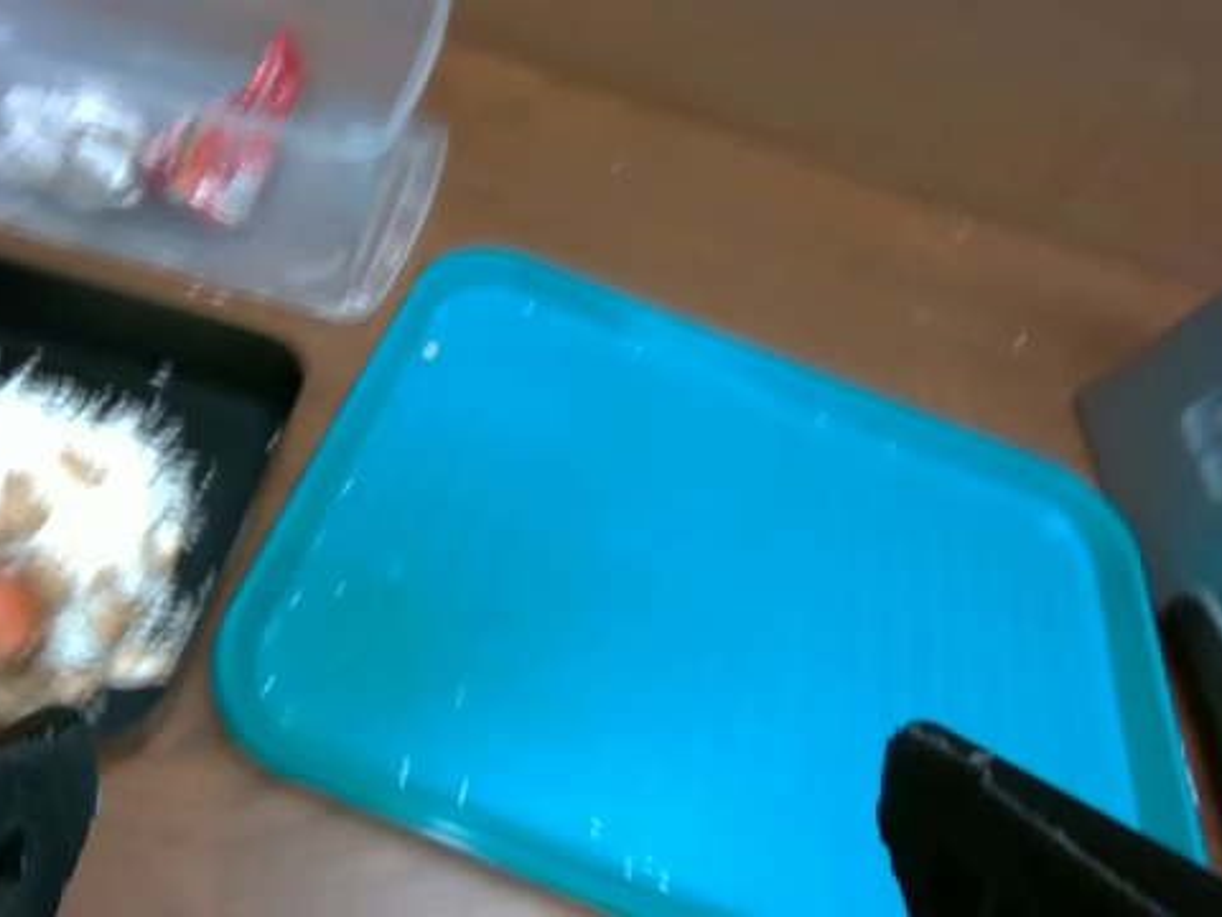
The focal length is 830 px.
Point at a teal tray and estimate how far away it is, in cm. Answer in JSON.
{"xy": [645, 564], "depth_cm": 38.4}
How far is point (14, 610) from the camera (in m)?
0.277
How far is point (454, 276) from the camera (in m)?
0.453
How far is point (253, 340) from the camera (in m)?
0.367
